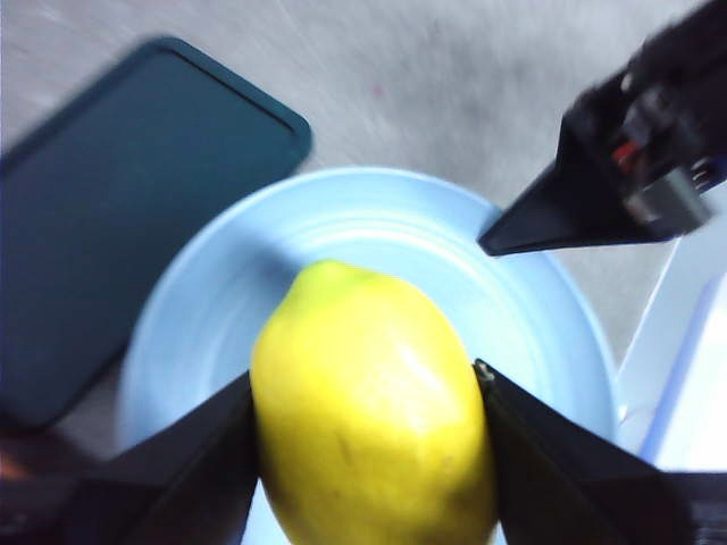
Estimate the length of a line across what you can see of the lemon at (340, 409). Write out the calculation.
Physical span: about 4.7 cm
Endpoints: (256, 420), (480, 393)
Apparent span = sqrt((480 - 256)^2 + (420 - 393)^2) = 226 px
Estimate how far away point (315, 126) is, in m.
0.39
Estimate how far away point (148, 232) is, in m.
0.34
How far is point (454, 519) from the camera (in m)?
0.10
